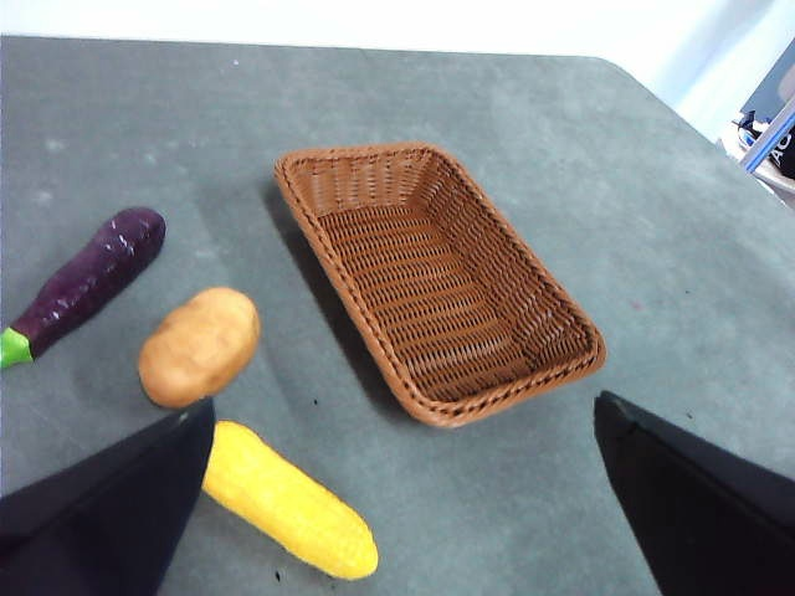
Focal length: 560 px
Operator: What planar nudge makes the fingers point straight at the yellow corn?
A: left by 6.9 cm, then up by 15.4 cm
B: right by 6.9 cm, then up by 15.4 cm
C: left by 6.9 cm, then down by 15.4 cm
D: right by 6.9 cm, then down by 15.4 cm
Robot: C
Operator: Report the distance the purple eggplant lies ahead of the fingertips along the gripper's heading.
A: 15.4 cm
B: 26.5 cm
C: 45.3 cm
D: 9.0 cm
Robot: B
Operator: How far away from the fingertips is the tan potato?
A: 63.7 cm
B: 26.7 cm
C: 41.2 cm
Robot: B
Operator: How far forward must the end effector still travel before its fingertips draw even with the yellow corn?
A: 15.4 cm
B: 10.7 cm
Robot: A
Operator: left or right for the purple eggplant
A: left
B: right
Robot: A
